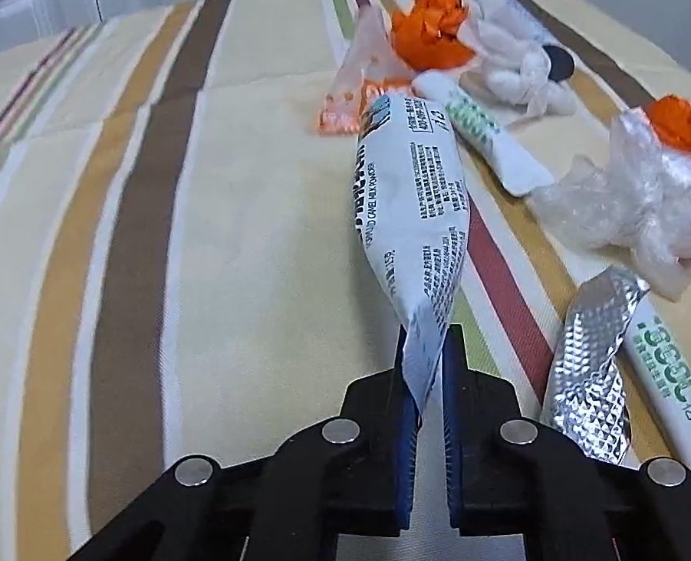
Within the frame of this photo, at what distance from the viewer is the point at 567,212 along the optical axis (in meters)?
0.17

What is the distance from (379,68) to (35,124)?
23.9 cm

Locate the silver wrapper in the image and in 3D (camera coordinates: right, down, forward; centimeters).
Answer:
(589, 365), at (6.8, 2.6, 12.2)

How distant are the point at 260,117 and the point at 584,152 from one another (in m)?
0.17

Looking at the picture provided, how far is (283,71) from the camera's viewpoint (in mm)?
273

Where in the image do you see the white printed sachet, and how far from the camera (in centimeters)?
(412, 220), 11.6 centimeters

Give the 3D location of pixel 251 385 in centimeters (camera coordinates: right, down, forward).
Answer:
(-3.0, 3.3, 14.5)

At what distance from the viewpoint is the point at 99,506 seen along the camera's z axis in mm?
120

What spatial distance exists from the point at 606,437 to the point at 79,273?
0.20m

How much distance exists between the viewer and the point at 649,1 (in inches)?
20.42

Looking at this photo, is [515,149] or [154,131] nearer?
[515,149]

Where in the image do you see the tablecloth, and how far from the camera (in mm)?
(48, 266), 182 mm

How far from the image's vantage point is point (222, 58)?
293 mm

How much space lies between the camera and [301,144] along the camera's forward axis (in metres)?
0.22

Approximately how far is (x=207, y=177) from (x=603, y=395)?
0.18 m

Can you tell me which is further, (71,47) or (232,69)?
(71,47)

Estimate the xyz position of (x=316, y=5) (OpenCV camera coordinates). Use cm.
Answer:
(-3.3, -23.2, 35.7)

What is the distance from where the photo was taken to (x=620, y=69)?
267 millimetres

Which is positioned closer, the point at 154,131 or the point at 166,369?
the point at 166,369

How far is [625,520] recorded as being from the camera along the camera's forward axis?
0.195 feet
